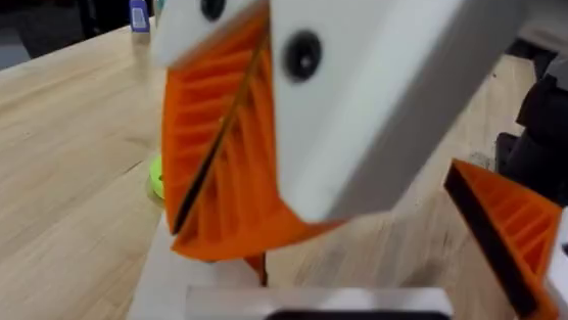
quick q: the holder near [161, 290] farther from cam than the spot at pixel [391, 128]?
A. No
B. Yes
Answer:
B
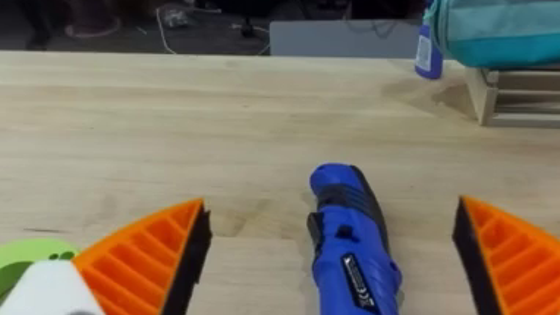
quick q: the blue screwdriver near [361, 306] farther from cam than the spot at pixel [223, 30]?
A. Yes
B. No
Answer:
B
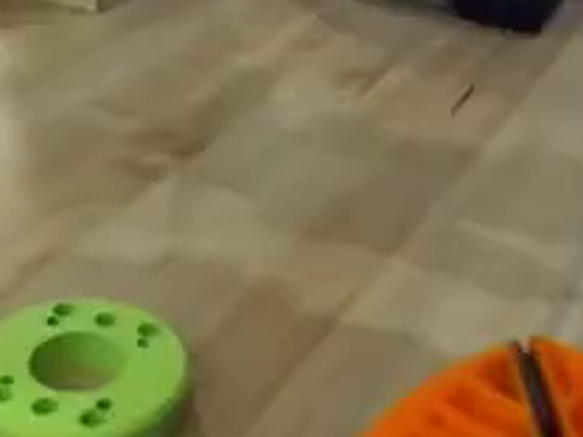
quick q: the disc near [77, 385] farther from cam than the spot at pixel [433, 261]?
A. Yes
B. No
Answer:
B
